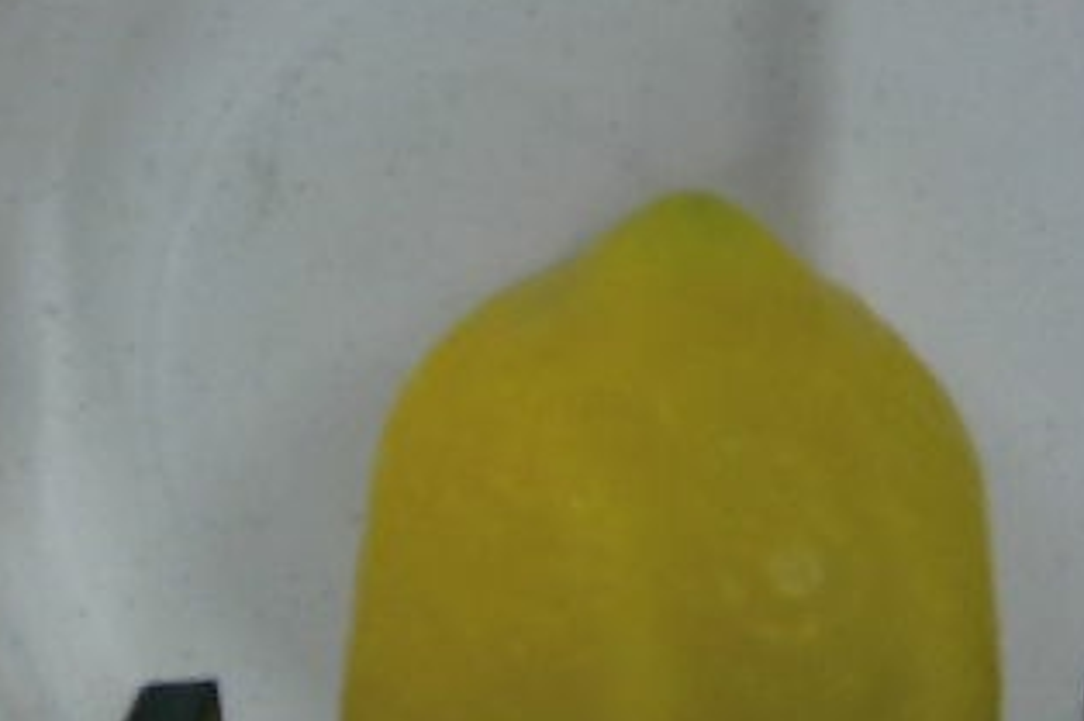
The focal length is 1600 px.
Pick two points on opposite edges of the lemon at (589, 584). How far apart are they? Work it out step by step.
True size ≈ 5.3 cm
Endpoints: (357, 584), (989, 584)
Size in the image = 989 - 357 = 632 px
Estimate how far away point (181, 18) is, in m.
0.16
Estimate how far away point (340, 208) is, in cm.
16.9
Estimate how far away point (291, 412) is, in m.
0.18
